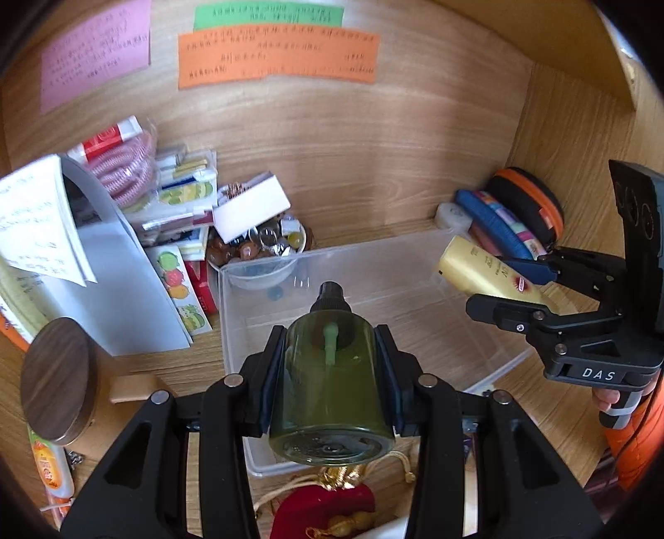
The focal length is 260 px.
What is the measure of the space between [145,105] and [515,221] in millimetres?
507

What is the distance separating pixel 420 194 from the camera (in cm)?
37.6

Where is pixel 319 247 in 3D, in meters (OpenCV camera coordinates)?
(-0.016, -0.028, 0.342)

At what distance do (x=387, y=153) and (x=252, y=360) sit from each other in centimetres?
30.7

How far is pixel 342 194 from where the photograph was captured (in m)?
0.33

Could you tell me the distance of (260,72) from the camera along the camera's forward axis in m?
0.19

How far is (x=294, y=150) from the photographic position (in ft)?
0.87

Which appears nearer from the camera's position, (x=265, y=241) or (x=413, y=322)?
(x=265, y=241)

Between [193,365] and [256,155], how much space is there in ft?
0.75

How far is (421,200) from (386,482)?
1.259 ft

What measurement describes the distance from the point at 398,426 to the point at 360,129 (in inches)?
11.75

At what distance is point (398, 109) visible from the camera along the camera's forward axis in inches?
10.49

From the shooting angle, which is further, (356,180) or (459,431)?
(356,180)

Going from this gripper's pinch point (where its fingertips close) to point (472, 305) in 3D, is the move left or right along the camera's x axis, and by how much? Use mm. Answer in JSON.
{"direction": "right", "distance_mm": 87}

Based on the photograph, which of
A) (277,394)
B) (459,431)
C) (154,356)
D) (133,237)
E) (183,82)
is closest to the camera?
(459,431)

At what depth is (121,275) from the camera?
0.15 metres

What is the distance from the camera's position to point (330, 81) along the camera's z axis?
0.22 metres

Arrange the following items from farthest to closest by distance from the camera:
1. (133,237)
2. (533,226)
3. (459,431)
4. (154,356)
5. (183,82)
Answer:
(533,226) → (154,356) → (183,82) → (133,237) → (459,431)

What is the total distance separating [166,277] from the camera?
0.18m

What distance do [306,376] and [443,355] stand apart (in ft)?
0.69

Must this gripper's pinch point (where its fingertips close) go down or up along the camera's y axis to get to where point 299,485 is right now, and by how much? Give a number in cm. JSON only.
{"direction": "down", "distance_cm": 11.2}

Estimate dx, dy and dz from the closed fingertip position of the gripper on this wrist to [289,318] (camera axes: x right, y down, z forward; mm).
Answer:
(-44, 17, 126)

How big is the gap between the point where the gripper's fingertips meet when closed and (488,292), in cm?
9.9

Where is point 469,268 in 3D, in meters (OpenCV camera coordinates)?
(0.086, 0.000, 0.142)

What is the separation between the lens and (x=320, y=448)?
70 mm

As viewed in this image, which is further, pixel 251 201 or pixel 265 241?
pixel 265 241

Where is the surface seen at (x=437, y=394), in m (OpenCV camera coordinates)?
(0.032, 0.039, 0.066)
